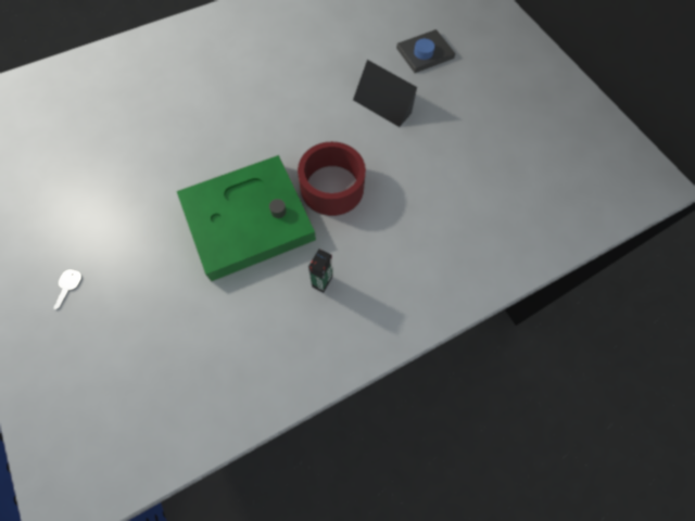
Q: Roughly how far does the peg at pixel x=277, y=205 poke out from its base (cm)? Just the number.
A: 1.6
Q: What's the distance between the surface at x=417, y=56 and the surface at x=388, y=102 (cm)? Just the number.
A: 12.0
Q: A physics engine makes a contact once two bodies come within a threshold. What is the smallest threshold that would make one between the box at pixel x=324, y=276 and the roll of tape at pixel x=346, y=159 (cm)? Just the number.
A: 8.6
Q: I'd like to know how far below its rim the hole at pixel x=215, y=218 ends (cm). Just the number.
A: 0.4
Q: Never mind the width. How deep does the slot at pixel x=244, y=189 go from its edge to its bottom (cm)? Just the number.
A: 0.5
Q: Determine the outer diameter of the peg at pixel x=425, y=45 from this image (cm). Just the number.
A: 3.2
